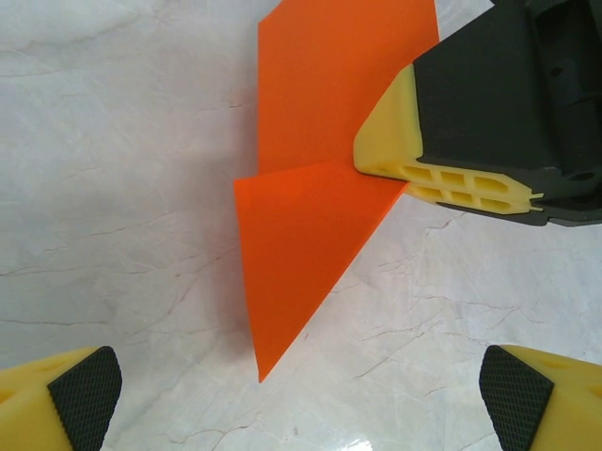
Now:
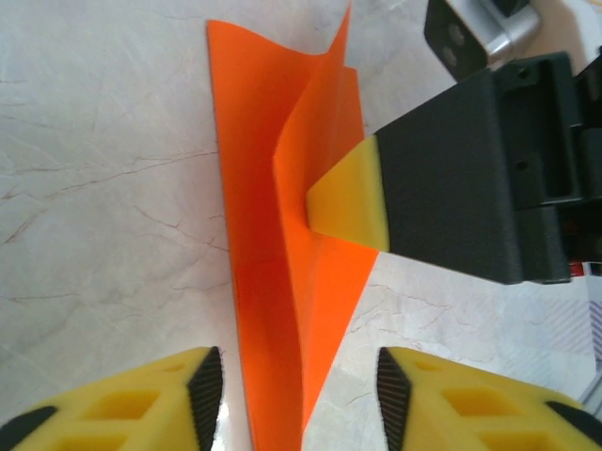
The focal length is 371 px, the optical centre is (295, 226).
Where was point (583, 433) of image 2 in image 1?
on the gripper
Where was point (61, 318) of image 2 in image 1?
[213, 342]
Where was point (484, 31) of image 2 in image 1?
moved
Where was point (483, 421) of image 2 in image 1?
on the gripper
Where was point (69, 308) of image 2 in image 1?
[216, 335]
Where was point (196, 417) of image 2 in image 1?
on the gripper
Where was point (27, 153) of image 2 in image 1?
[183, 249]
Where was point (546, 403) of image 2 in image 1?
on the gripper
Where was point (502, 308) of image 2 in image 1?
[587, 303]
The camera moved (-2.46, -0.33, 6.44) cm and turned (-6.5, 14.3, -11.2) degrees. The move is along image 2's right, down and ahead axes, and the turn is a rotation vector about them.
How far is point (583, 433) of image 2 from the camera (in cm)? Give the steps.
Same point in image 1: it moves with the camera, so can't triangulate
Depth by eye ≈ 5.5 cm
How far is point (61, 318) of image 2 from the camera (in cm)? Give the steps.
Same point in image 1: (213, 342)
Lens distortion: small
Corrected for the turn = (213, 342) rotated by (6.5, -14.3, 11.2) degrees = (93, 278)
Disparity in y = 278 - 318 = -40 px
Pixels from centre = 278 - 226 = 52 px
Depth = (focal length * move down - pixels from centre * move ahead) / disparity = (371 * (-0.33) - 52 * 6.44) / (-40) = (-122.43 - 334.88) / (-40) = -457.31 / (-40) = 11.4 cm
